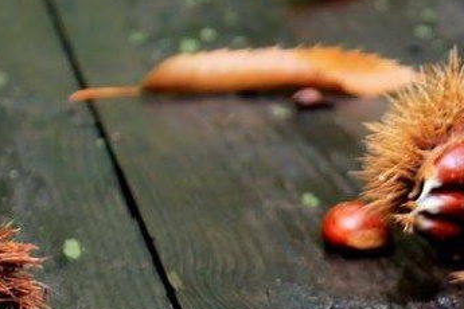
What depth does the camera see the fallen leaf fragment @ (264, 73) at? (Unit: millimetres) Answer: 823 millimetres.
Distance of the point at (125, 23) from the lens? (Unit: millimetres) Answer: 886 millimetres.
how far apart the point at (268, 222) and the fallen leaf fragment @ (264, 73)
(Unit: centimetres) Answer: 10.8 centimetres.
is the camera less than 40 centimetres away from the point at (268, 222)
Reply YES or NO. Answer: NO.
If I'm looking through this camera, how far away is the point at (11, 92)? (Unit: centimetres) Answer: 81.6 centimetres.
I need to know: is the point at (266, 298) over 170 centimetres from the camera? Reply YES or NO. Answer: NO.
